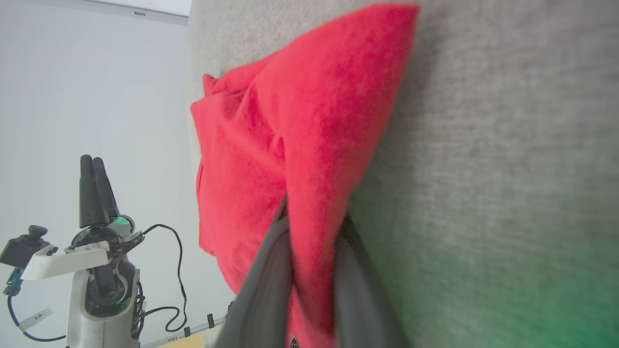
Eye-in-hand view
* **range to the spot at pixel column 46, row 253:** 23.7 centimeters
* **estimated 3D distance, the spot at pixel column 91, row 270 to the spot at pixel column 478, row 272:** 34.2 centimeters
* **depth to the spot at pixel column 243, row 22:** 16.7 centimeters
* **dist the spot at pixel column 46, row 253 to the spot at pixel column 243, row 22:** 31.3 centimeters
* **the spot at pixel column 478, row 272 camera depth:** 6.3 centimeters
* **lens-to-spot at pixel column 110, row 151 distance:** 78.6 centimeters
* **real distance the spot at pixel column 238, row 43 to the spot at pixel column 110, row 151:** 86.9 centimeters
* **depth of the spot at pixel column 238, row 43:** 18.0 centimeters
